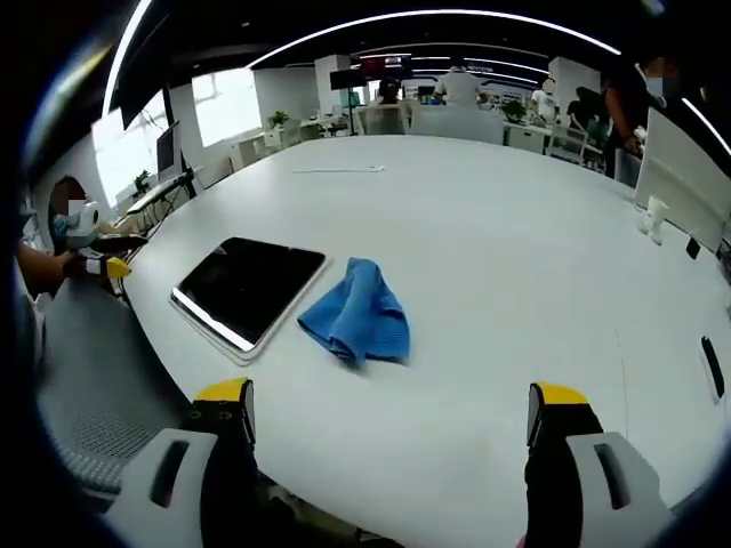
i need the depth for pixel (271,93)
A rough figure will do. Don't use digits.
Three hundred seventy-five centimetres
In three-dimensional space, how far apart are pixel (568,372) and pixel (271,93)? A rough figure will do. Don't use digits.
Six hundred three centimetres
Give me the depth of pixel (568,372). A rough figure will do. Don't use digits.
Fifteen centimetres
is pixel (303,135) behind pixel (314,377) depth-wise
Yes
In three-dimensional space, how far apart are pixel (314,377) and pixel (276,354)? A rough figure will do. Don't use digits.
Four centimetres
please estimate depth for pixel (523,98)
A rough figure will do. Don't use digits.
Two hundred thirty-nine centimetres
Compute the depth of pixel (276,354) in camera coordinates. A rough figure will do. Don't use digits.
Twenty centimetres
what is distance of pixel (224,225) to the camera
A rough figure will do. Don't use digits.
Forty-three centimetres
